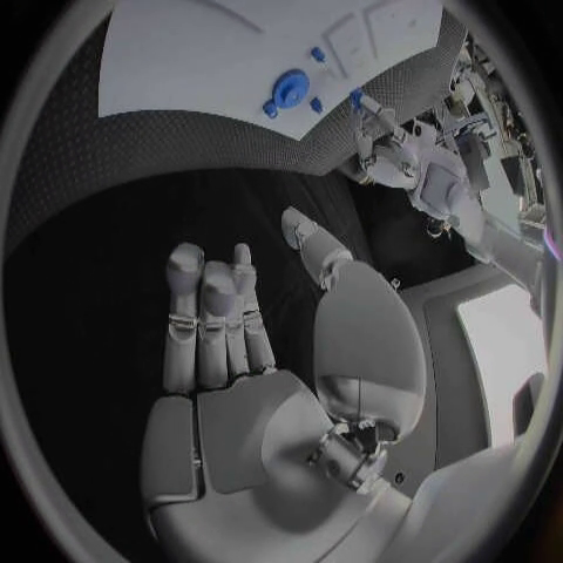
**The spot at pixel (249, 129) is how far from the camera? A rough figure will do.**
Somewhere near 23 centimetres.

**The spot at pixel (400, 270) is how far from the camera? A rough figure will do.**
Somewhere near 255 centimetres.

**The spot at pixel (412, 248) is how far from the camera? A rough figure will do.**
Somewhere near 228 centimetres.

